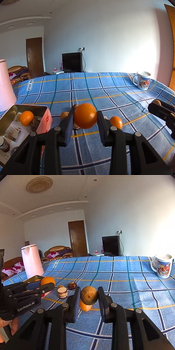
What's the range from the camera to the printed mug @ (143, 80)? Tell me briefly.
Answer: That's 386 millimeters.
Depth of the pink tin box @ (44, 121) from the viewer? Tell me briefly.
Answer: I'd say 156 millimeters.
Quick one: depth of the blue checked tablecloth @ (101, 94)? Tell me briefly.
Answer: It's 356 millimeters away.
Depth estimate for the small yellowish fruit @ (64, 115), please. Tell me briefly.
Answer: That's 207 millimeters.
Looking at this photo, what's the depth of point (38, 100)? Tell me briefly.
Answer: Roughly 305 millimeters from the viewpoint.
